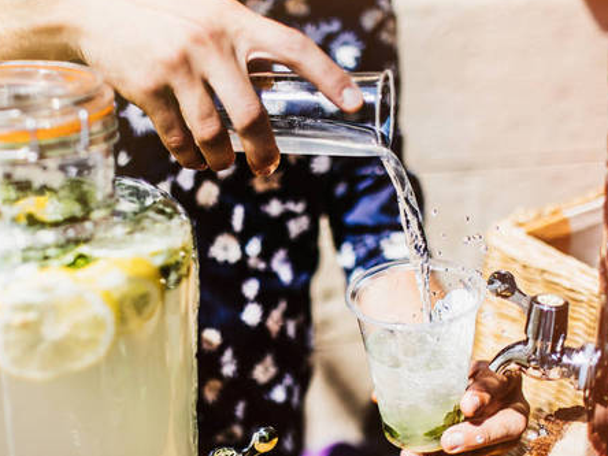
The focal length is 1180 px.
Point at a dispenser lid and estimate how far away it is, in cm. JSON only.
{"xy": [10, 103], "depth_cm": 60.8}
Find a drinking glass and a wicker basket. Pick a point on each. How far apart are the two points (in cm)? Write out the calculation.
Drinking glass: at (416, 345), depth ≈ 74.7 cm
Wicker basket: at (542, 274), depth ≈ 107.9 cm
Difference in the image plane ≈ 18.1 cm
Depth difference = 107.9 - 74.7 = 33.2 cm
Total distance = √(difference in the image plane² + depth difference²) = √(18.1² + 33.2²) = 37.8 cm
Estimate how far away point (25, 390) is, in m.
0.617
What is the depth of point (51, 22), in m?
0.752
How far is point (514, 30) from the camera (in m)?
1.393
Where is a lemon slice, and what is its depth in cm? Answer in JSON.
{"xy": [49, 327], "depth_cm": 60.4}
